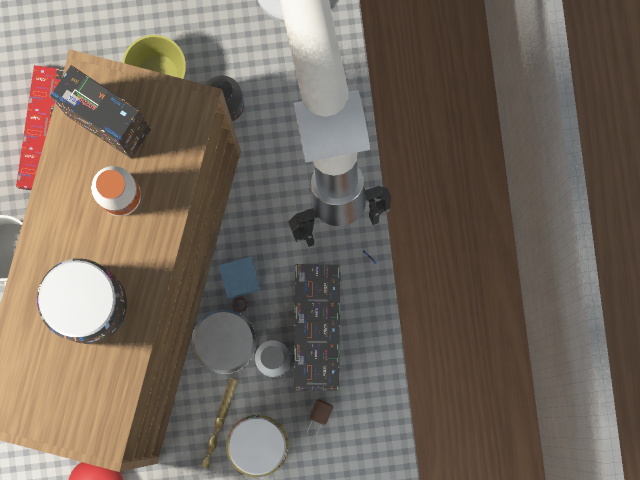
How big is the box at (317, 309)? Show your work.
True size: about 15.8 cm
Opposite edges: (317, 264), (317, 390)
Size in the image = 390 - 264 = 126 px
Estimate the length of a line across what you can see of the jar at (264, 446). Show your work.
True size: about 8.0 cm
Opposite edges: (226, 446), (289, 446)
Size in the image = 289 - 226 = 63 px
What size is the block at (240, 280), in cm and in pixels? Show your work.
True size: about 4.5 cm
Opposite edges: (235, 261), (244, 294)
Size in the image = sqrt((244 - 235)^2 + (294 - 261)^2) = 34 px
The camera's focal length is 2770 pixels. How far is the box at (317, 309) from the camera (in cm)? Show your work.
Distance = focal length * true size / size in the image = 2770 * 15.8 / 126 = 347.3 cm
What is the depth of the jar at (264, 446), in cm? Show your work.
Distance = focal length * true size / size in the image = 2770 * 8.0 / 63 = 351.7 cm
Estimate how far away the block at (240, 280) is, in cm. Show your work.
Distance = focal length * true size / size in the image = 2770 * 4.5 / 34 = 366.6 cm
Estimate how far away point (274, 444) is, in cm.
353.0
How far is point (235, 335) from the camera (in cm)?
365.5
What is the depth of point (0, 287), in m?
3.695
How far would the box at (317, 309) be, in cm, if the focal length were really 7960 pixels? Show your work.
Distance = focal length * true size / size in the image = 7960 * 15.8 / 126 = 998.2 cm
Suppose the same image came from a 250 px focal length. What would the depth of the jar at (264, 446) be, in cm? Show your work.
Distance = focal length * true size / size in the image = 250 * 8.0 / 63 = 31.7 cm
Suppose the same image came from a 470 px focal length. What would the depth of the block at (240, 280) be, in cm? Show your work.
Distance = focal length * true size / size in the image = 470 * 4.5 / 34 = 62.2 cm
